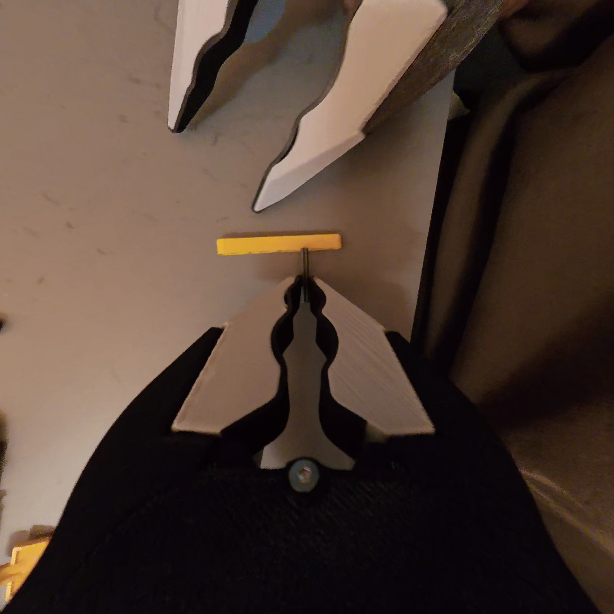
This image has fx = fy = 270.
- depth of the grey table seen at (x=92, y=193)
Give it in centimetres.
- About 13.5 cm.
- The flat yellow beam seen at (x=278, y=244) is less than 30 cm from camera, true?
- Yes.
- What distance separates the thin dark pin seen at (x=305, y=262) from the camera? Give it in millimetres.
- About 158 mm.
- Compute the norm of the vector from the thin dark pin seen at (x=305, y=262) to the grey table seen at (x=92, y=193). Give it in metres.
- About 0.113 m.
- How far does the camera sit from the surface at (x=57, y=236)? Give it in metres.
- About 0.132 m.
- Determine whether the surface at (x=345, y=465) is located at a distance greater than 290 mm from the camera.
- No.
